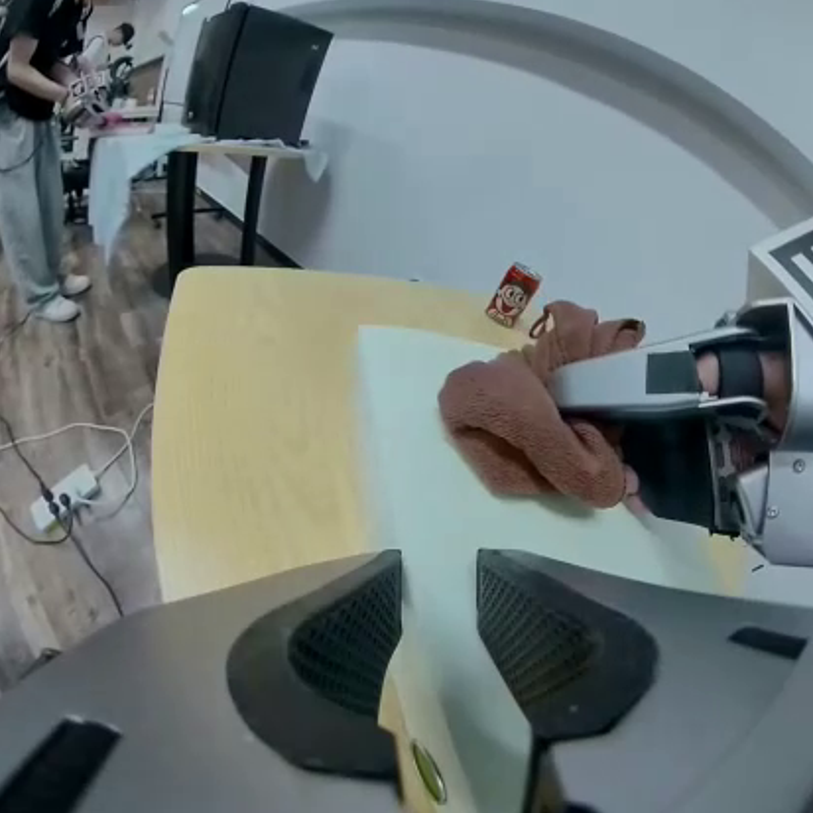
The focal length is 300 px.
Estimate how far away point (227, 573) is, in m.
0.117
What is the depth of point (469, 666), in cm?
9.8
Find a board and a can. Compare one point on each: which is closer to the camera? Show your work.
Board: at (408, 437), depth ≈ 14.6 cm
Can: at (514, 296), depth ≈ 40.6 cm
Depths: 14.6 < 40.6
Closer to the camera: board
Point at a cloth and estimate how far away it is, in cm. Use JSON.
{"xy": [526, 422], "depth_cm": 13.4}
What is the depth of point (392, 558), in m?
0.101
